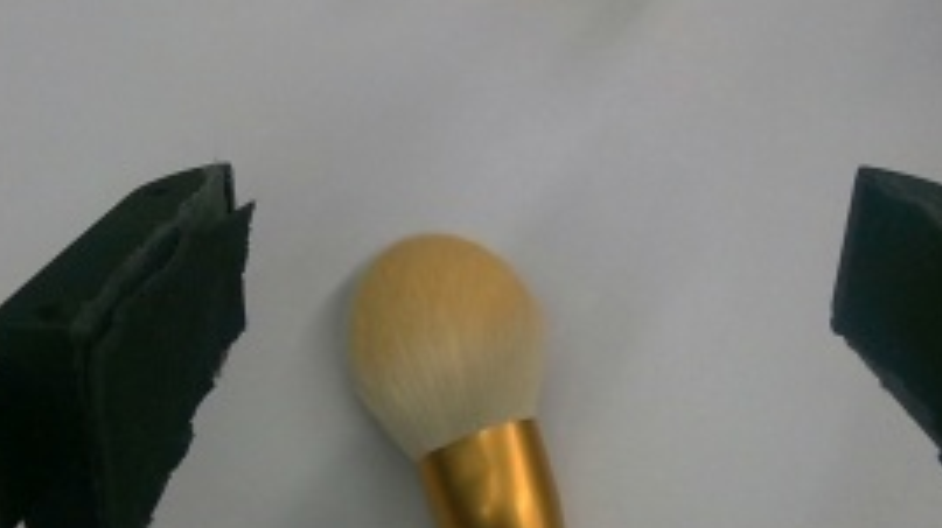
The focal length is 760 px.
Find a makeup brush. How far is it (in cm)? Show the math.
Location: (442, 323)
Endpoints: (375, 418), (538, 400)
Span in the image = sqrt((538 - 375)**2 + (418 - 400)**2) = 164 px
Actual span ~ 3.8 cm
Depth = focal length * actual span / span in the image = 760 * 3.8 / 164 = 17.6 cm
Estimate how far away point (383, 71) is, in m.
0.25
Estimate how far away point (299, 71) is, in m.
0.25
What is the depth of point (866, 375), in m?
0.21
